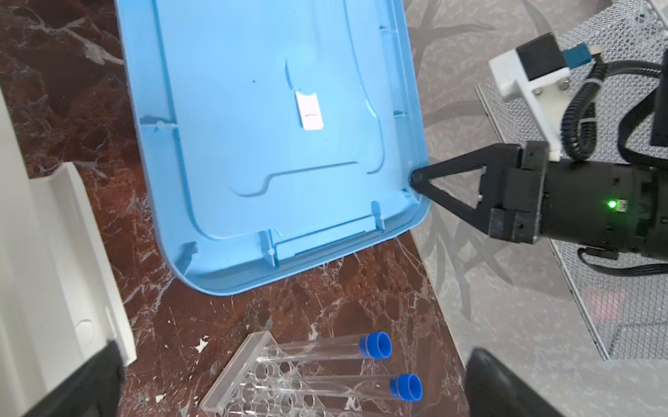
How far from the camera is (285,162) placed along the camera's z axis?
241 millimetres

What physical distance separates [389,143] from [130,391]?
0.945 ft

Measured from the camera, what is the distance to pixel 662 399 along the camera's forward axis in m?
0.543

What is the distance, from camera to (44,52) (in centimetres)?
28.7

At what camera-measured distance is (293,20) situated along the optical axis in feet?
0.833

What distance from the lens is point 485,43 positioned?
0.578 meters

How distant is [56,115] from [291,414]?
35.3cm

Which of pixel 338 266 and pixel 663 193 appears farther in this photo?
pixel 338 266

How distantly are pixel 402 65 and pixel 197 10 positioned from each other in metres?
0.190

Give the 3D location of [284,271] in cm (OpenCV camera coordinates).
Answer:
(-3.2, 3.6, 22.1)

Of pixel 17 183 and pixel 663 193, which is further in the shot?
pixel 663 193

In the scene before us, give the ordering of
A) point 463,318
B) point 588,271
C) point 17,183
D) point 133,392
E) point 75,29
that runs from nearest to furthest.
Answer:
point 17,183 → point 133,392 → point 75,29 → point 588,271 → point 463,318

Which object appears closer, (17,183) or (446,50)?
(17,183)

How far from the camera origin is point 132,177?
320 millimetres

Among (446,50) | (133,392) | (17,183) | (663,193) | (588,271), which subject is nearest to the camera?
(17,183)

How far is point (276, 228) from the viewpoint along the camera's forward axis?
23.2 cm

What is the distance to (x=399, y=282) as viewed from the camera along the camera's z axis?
57.0cm

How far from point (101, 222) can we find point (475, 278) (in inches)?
23.09

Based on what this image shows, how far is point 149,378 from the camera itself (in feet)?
0.960

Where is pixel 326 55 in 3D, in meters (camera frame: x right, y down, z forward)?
(-0.007, -0.115, 0.274)

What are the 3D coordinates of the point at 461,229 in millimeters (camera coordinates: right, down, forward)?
(219, 30, 659)

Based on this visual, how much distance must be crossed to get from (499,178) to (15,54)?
0.419 m

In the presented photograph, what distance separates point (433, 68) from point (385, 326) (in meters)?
0.416
